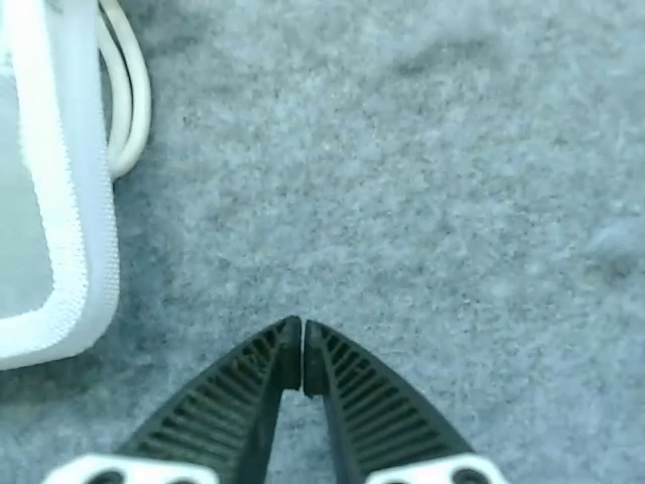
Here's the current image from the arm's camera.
Query: Not the pixel distance, the real one: how far is the spot at pixel (313, 326) from the spot at pixel (296, 139)?
[A] 11 centimetres
[B] 6 centimetres
Result: [B]
Query: What's the distance from my viewpoint to the spot at pixel (578, 144)?
[A] 4 centimetres
[B] 14 centimetres
[C] 8 centimetres
[D] 24 centimetres
Result: [B]
Query: What is the distance between the camera and the spot at pixel (313, 326)?
[A] 3 centimetres
[B] 24 centimetres
[C] 12 centimetres
[D] 6 centimetres
Result: [C]
Query: Please tell me the depth of the spot at pixel (259, 33) as seen from the camera.
[A] 16 centimetres
[B] 8 centimetres
Result: [A]
Query: Determine the distance from the spot at pixel (259, 33) to the spot at pixel (377, 224).
[A] 2 centimetres
[B] 4 centimetres
[C] 8 centimetres
[D] 1 centimetre
Result: [C]
Query: Tell me the distance between the camera and the spot at pixel (377, 224).
[A] 14 centimetres
[B] 35 centimetres
[C] 22 centimetres
Result: [A]
